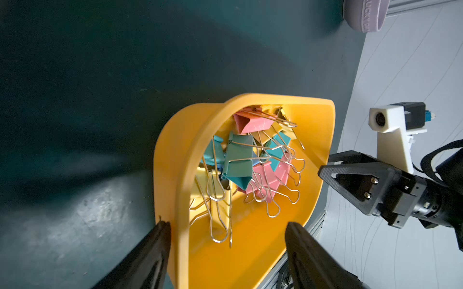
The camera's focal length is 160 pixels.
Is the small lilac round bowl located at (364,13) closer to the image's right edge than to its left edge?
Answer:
Yes
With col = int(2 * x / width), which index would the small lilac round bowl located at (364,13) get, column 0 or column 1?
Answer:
Column 1
